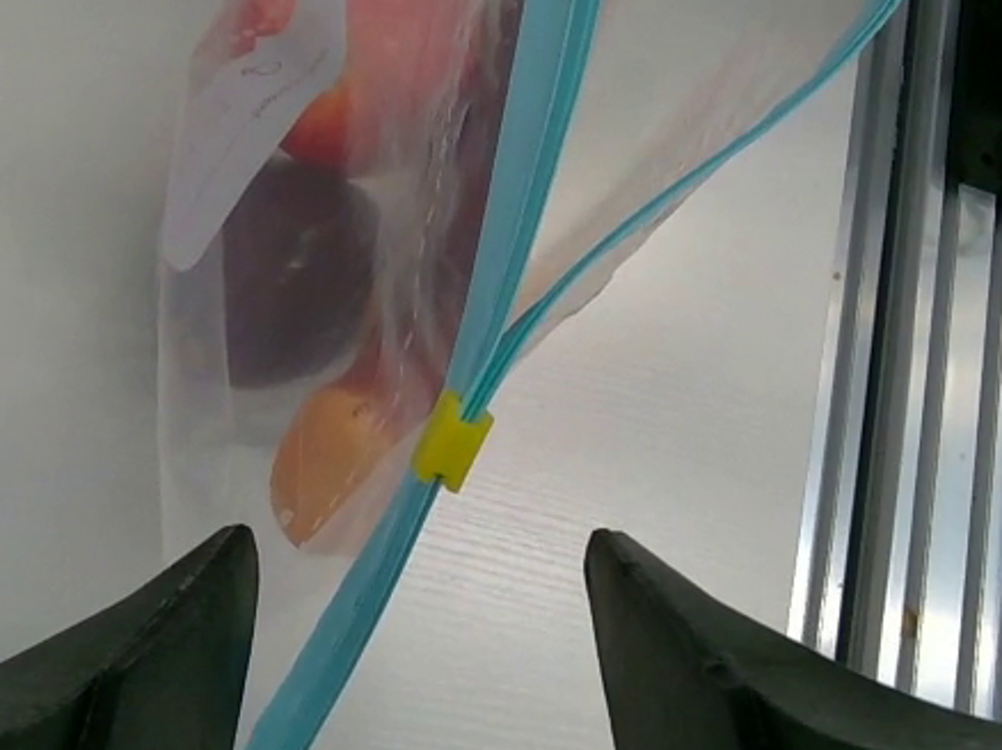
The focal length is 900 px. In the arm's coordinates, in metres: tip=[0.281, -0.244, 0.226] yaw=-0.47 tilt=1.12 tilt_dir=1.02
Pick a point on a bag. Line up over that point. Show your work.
Bag: at (552, 124)
Spot straight below the gripper: (344, 617)
Error right in the picture ≈ 0.014 m
Error up in the picture ≈ 0.065 m
Picture right, in the arm's axes = (cos(yaw), sin(yaw)) = (cos(-0.47), sin(-0.47)) = (0.892, -0.453)
Picture up, in the arm's axes = (-sin(yaw), cos(yaw)) = (0.453, 0.892)
Move = error right × picture right + error up × picture up = 0.014 × (0.892, -0.453) + 0.065 × (0.453, 0.892) = (0.042, 0.052) m
New position = tip + move = (0.281, -0.244) + (0.042, 0.052) = (0.323, -0.192) m
Length of the move = √(0.042² + 0.052²) = 0.067 m
Lined up already (within 0.02 m)? 0.067 ≥ 0.02, so no
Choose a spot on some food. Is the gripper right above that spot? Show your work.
Food: at (296, 259)
Spot straight below the gripper: (344, 617)
Error right in the picture ≈ -0.027 m
Error up in the picture ≈ 0.137 m
Picture right, in the arm's axes = (cos(yaw), sin(yaw)) = (cos(-0.47), sin(-0.47)) = (0.892, -0.453)
Picture up, in the arm's axes = (-sin(yaw), cos(yaw)) = (0.453, 0.892)
Move = error right × picture right + error up × picture up = -0.027 × (0.892, -0.453) + 0.137 × (0.453, 0.892) = (0.038, 0.134) m
New position = tip + move = (0.281, -0.244) + (0.038, 0.134) = (0.319, -0.110) m
Length of the move = √(0.038² + 0.134²) = 0.139 m
Lined up (within 0.02 m)? 0.139 ≥ 0.02, so no
